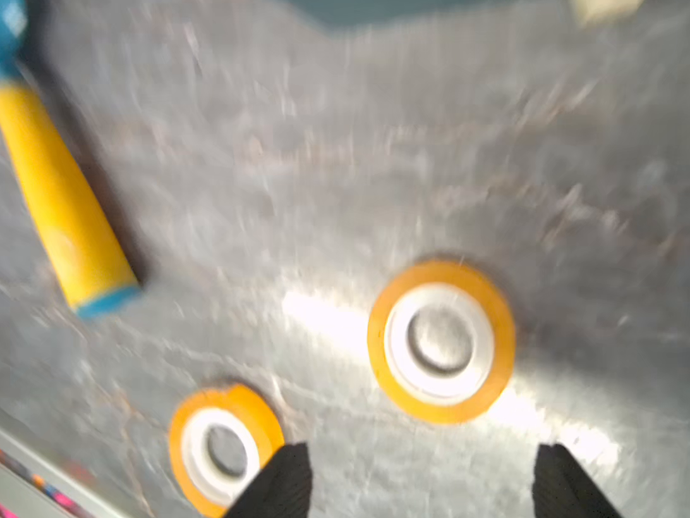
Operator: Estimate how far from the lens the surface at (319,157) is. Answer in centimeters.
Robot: 17 centimeters.
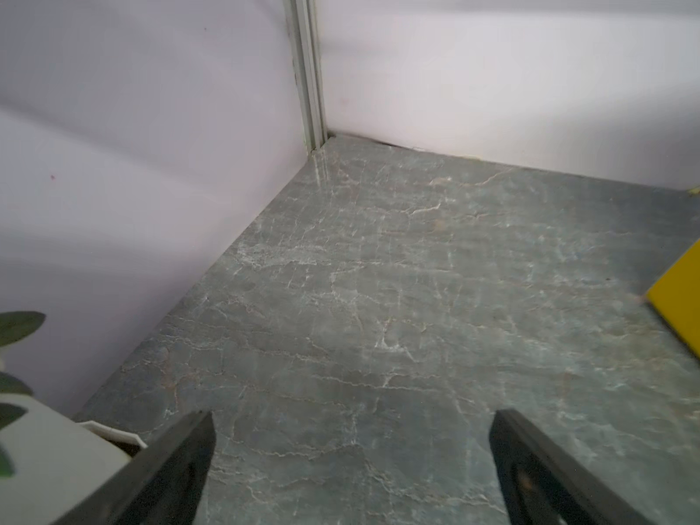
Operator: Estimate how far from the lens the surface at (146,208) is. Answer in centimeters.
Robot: 27 centimeters.
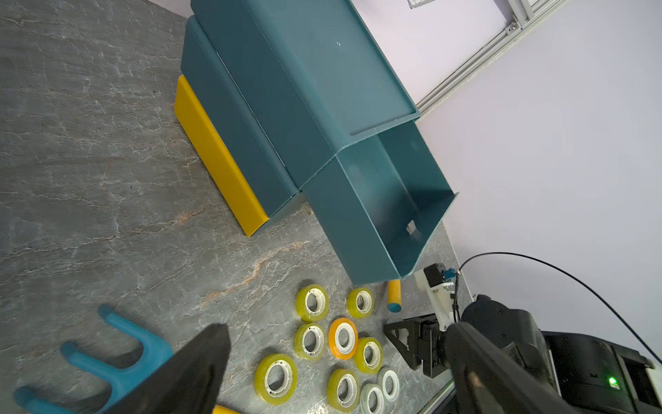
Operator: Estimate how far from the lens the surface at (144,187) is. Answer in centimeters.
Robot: 29 centimeters.
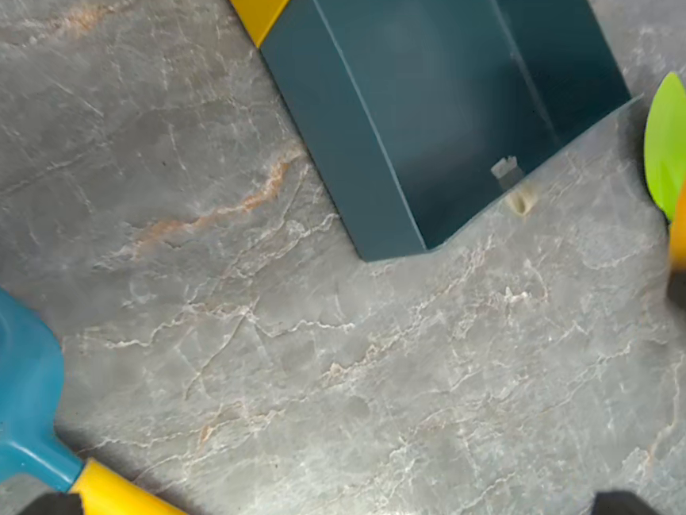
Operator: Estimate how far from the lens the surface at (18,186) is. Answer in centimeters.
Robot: 22 centimeters.
